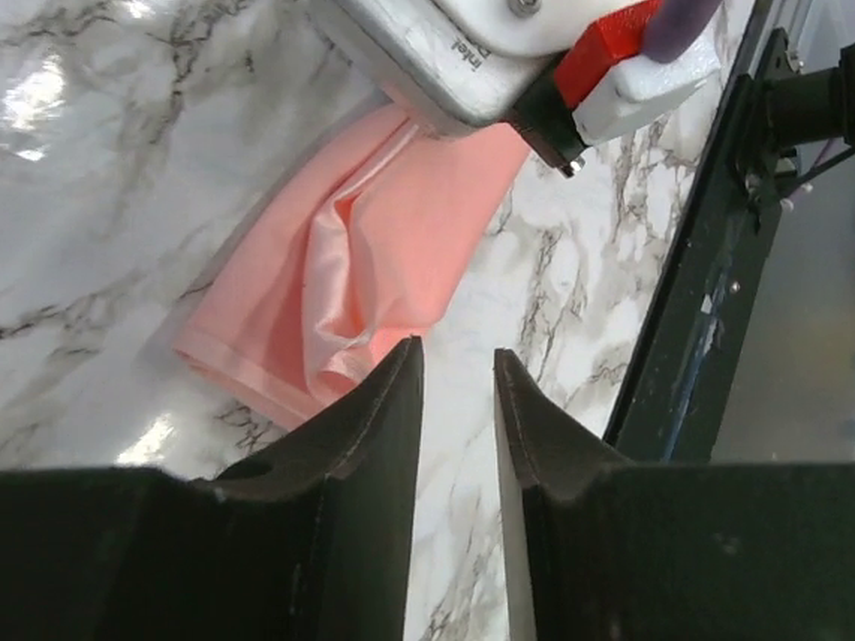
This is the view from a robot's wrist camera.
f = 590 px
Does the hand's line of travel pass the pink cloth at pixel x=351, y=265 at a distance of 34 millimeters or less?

no

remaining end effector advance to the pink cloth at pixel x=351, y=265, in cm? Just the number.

6.7

